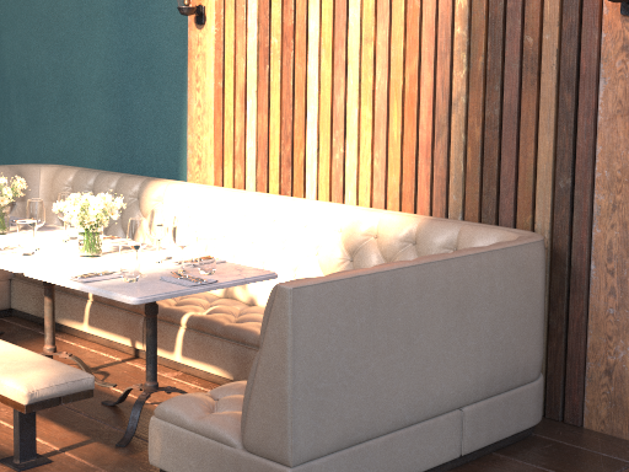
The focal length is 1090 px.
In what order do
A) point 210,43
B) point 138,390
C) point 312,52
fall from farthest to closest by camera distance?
1. point 210,43
2. point 312,52
3. point 138,390

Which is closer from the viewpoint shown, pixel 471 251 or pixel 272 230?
pixel 471 251

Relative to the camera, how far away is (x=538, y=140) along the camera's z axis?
4.84m

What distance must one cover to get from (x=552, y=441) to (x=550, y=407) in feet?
0.99

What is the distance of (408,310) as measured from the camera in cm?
397

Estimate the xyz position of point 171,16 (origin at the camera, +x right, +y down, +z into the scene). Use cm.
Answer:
(-88, -135, 664)

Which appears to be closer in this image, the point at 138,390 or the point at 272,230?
the point at 138,390

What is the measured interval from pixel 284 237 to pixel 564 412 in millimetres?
1679

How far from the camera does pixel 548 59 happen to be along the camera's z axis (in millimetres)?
4760

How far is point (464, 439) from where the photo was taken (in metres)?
4.32

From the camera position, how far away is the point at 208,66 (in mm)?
6369

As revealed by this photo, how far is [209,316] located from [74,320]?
3.65 ft

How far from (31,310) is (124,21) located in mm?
1955

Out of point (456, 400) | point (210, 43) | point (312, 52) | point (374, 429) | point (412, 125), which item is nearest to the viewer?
point (374, 429)

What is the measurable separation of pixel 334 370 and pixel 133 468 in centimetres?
104

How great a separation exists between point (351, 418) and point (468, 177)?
1.71 meters

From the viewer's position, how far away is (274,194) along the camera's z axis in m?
5.91

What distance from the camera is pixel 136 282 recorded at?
4468 mm

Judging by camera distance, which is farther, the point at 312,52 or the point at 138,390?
the point at 312,52

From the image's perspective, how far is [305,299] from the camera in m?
3.59

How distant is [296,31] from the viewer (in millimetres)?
5810

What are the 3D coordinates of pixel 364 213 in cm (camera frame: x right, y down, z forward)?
(25, -11, 538)

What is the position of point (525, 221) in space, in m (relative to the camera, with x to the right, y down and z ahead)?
(0.95, -0.07, 4.94)
